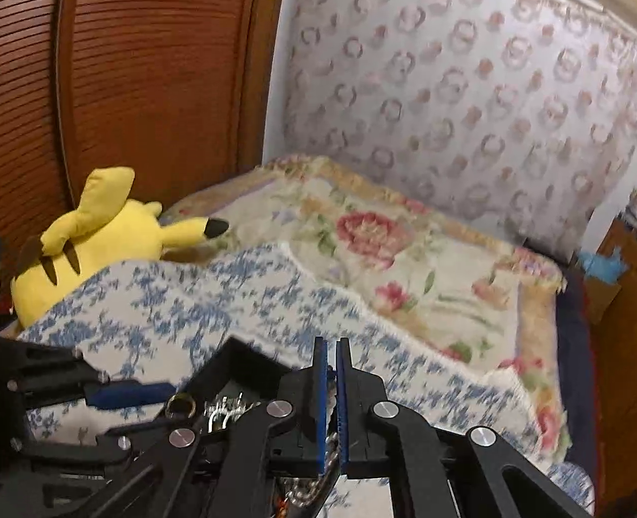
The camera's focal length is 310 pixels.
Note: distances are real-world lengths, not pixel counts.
Query: If I drew a straight line from the spot at (90, 289) to the spot at (132, 213), how long would it be?
Result: ~308 millimetres
Query: Which of the spot at (254, 311) and the spot at (477, 444) is at the greater distance from the camera?
Result: the spot at (254, 311)
Query: how far between the spot at (538, 99) and the spot at (364, 351)
Result: ~1715 millimetres
Query: Not the pixel distance, the real one: how far is the spot at (477, 444) from the spot at (128, 445)?
Result: ~153 millimetres
Query: Find the distance between the spot at (90, 289) and the camera.
Result: ~330 millimetres
Query: Can you see whether the spot at (132, 213) or the spot at (128, 445) is farther from the camera?
Result: the spot at (132, 213)
Query: Estimate the camera's range to the spot at (364, 351).
Result: ~628 millimetres
